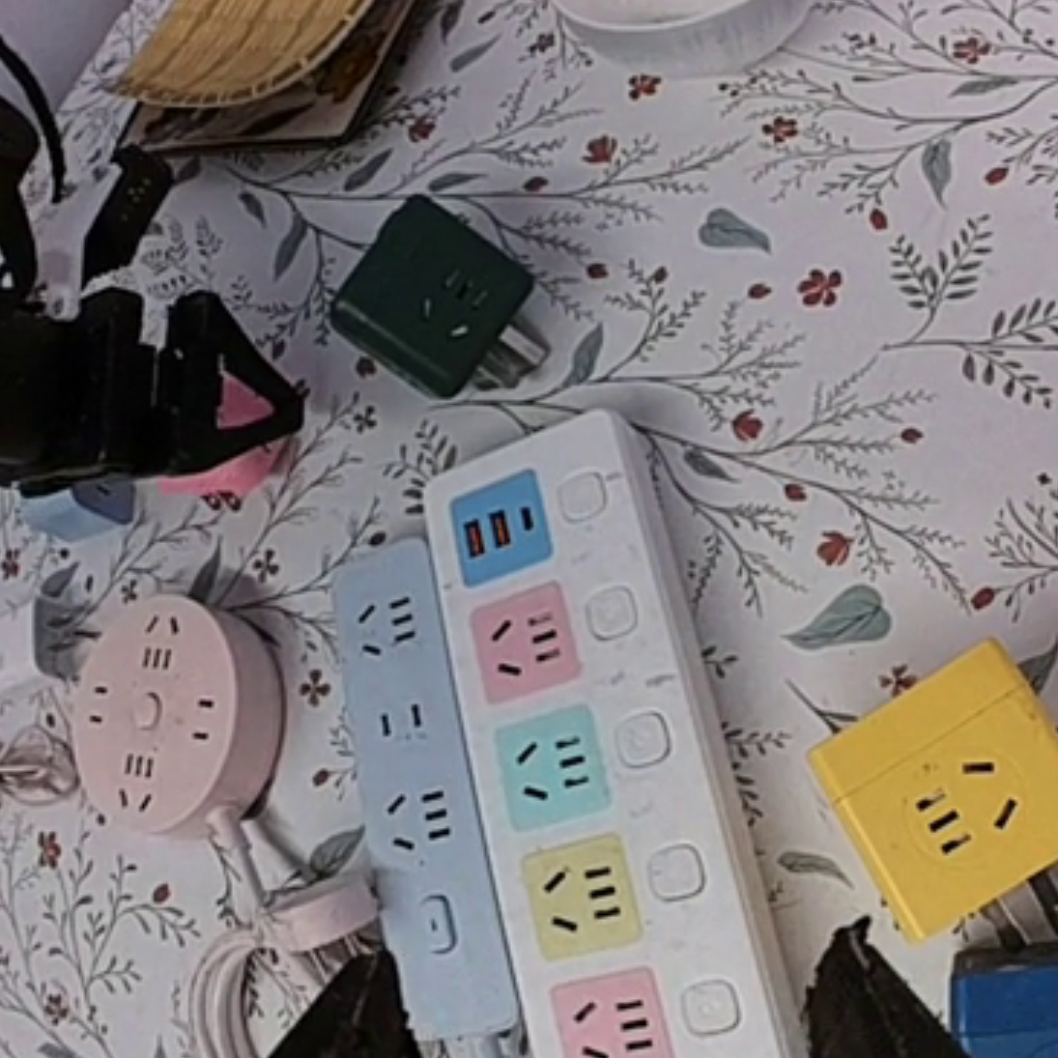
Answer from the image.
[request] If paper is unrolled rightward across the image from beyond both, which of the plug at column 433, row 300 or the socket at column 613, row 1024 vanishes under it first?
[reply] The plug
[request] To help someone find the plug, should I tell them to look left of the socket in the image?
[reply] Yes
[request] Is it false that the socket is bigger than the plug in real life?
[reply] Yes
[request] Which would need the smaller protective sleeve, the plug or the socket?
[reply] The socket
